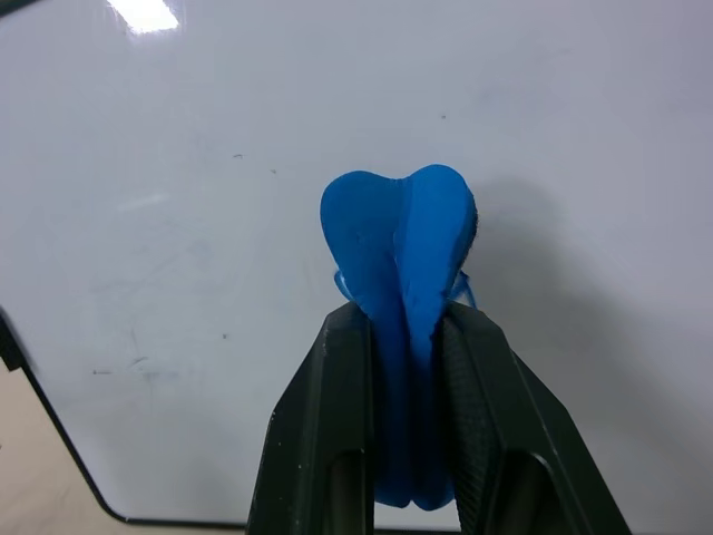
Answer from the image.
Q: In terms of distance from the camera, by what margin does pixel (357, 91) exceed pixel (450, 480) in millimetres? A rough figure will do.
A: 34 mm
